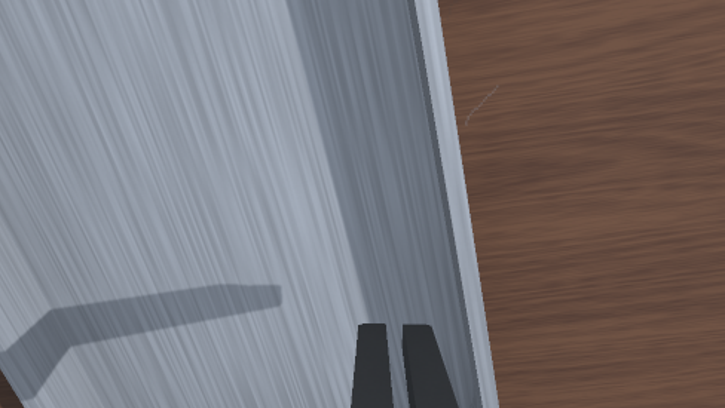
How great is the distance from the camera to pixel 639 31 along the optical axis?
5.28 inches

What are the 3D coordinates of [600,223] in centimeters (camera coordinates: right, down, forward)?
(7.2, 0.6, 15.6)

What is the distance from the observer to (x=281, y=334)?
0.555ft

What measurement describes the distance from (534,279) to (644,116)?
5.8cm

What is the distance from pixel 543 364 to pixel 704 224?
0.221ft

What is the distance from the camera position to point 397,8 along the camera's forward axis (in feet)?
0.42

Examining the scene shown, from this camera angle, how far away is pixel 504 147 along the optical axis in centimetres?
14.6

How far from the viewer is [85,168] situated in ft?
0.48

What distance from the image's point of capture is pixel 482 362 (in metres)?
0.14

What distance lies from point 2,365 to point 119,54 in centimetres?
9.9

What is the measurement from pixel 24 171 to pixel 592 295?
0.18m

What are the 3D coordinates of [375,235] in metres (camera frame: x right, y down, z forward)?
(0.004, 0.010, 0.154)

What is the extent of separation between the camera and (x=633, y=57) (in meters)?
0.14

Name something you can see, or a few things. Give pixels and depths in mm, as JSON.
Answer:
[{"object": "tray", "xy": [184, 184], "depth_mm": 148}]

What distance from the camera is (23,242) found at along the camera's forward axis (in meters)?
0.16
